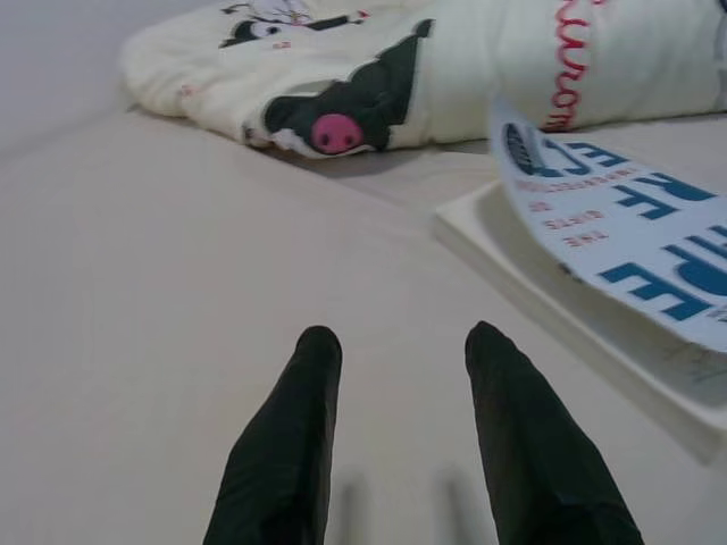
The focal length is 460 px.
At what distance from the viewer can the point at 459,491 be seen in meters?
0.184

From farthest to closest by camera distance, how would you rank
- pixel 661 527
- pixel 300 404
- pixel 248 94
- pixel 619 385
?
pixel 248 94
pixel 619 385
pixel 661 527
pixel 300 404

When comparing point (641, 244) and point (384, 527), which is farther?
point (641, 244)

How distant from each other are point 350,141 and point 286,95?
0.257 ft

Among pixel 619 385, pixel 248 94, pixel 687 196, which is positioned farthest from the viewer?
pixel 248 94

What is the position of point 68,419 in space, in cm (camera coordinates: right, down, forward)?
(-15.9, 7.8, 24.5)

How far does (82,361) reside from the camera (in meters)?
0.278

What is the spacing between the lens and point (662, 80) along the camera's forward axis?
33.5cm

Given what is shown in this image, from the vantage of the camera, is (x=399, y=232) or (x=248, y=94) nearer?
(x=399, y=232)

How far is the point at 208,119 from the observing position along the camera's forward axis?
0.501 m

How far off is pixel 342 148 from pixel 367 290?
151 millimetres

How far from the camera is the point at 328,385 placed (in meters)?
0.085

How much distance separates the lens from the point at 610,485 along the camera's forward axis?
0.208 feet

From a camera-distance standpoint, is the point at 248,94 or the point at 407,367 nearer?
the point at 407,367

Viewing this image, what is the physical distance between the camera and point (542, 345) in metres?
0.229

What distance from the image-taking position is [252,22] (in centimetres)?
69.1

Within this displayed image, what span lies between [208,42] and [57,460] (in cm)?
59.1

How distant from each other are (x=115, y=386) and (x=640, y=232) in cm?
29.7

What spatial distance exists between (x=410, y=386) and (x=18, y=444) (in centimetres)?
20.4

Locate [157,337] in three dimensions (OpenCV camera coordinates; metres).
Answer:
(-0.129, 0.040, 0.283)

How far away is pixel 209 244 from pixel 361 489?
226 millimetres

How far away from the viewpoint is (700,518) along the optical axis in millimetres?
165

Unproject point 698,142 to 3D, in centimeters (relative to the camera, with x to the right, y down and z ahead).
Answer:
(23.8, -9.4, 33.3)
